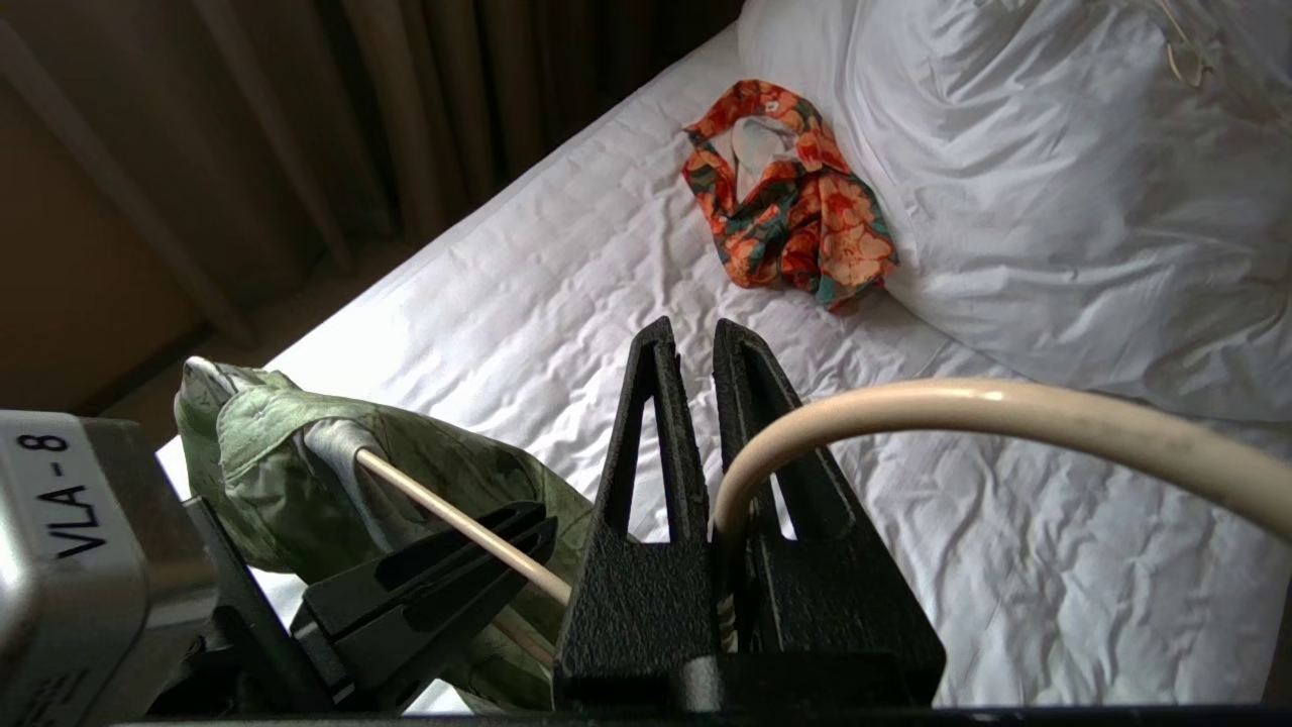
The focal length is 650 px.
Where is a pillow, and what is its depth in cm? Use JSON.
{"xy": [1078, 180], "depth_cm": 78.0}
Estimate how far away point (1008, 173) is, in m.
0.820
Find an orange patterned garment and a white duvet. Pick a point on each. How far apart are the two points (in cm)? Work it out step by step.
Orange patterned garment: pixel (800, 230), depth ≈ 92.1 cm
White duvet: pixel (1096, 584), depth ≈ 75.8 cm
Difference across the image ≈ 54.8 cm
Depth difference = 92.1 - 75.8 = 16.3 cm
Straight-line distance = √(difference across the image² + depth difference²) = √(54.8² + 16.3²) = 57.2 cm
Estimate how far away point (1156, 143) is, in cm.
76.3
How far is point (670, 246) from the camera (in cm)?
101.1
